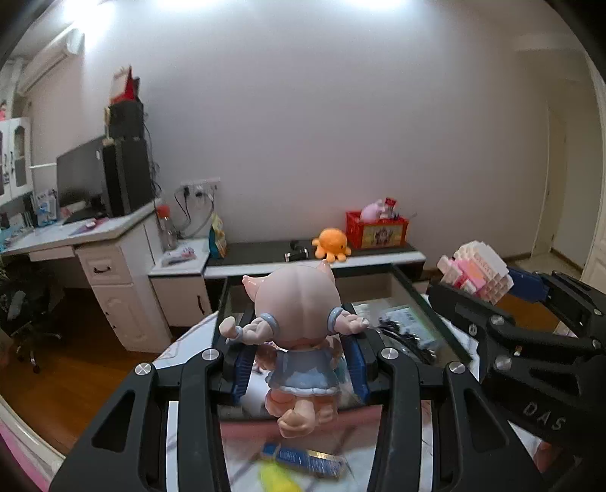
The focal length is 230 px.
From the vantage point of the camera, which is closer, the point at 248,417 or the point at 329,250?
the point at 248,417

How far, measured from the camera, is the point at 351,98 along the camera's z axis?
1093 mm

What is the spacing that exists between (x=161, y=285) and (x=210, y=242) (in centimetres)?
33.7

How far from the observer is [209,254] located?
1.164 metres

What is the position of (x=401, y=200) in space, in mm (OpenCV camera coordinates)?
(676, -314, 1388)

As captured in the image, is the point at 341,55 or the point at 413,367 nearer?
the point at 413,367

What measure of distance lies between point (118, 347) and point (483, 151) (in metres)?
2.904

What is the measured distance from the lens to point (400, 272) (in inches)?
13.67

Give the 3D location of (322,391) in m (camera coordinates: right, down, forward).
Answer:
(0.011, 0.059, 0.084)

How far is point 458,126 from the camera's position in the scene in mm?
1205

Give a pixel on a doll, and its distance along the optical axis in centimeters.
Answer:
(297,333), 9.2 centimeters

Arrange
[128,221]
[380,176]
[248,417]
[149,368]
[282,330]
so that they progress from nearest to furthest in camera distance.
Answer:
[149,368] < [282,330] < [248,417] < [128,221] < [380,176]

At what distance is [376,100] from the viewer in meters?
1.107

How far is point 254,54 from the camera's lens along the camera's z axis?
923 mm

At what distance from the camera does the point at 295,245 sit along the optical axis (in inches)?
49.86

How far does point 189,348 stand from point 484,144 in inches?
85.23

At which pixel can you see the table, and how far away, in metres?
[181, 340], 0.288 metres

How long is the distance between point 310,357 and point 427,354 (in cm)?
19.4

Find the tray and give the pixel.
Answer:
(424, 302)

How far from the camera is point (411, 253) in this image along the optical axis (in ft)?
3.911
